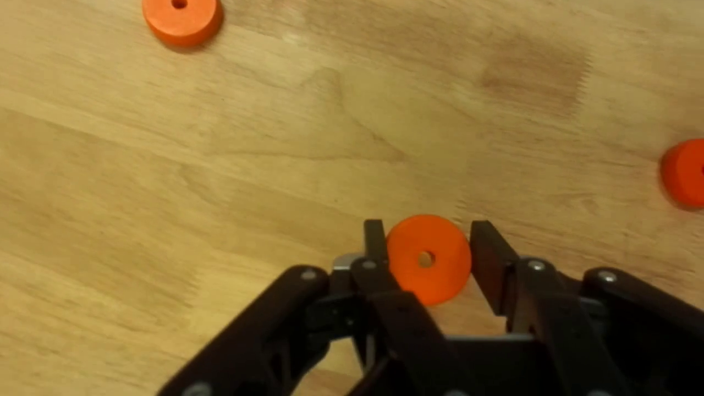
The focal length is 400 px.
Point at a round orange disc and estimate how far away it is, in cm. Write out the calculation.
Position in the image: (683, 158)
Endpoints: (682, 142), (682, 204)
Size in the image = 204 − 142 = 62 px
Real size ≈ 3.3 cm
Depth = focal length × real size ÷ size in the image = 400 × 3.3 ÷ 62 = 21.3 cm
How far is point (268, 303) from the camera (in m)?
0.105
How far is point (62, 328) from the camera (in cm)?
18.6
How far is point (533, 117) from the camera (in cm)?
21.9
